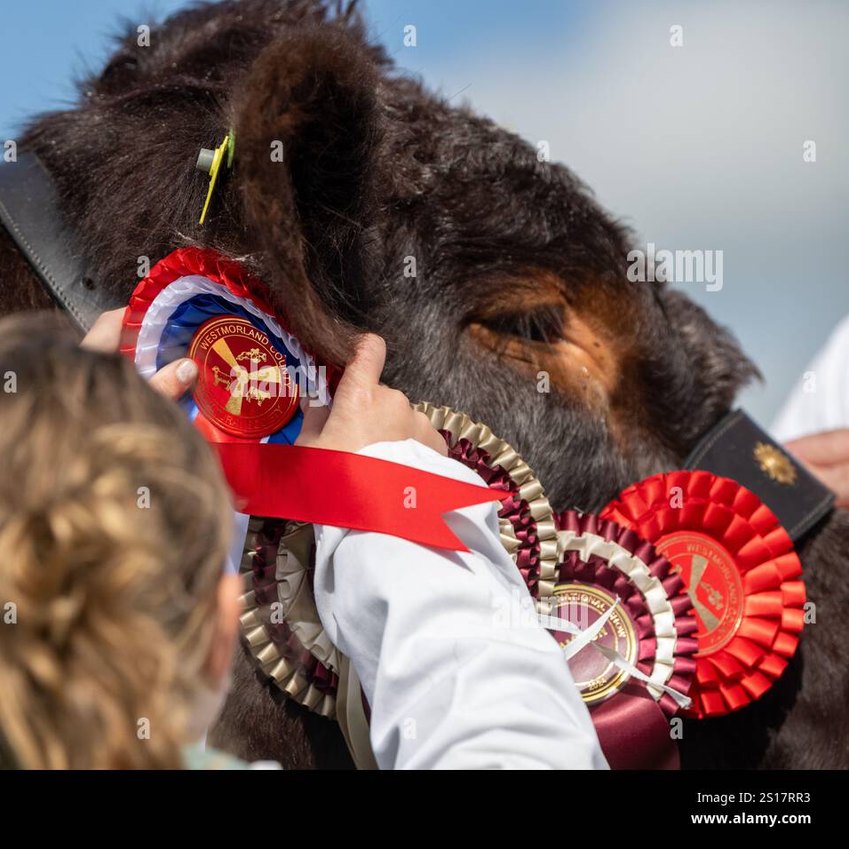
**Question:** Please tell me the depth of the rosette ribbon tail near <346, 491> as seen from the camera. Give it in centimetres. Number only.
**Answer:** 101

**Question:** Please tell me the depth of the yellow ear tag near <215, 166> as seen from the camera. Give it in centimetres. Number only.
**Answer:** 107

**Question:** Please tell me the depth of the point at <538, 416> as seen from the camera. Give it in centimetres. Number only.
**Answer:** 124

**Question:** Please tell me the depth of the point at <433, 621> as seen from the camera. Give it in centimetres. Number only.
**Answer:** 95

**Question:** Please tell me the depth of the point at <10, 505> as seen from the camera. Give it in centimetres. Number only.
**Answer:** 78

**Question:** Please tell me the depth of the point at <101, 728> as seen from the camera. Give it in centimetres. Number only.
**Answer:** 76

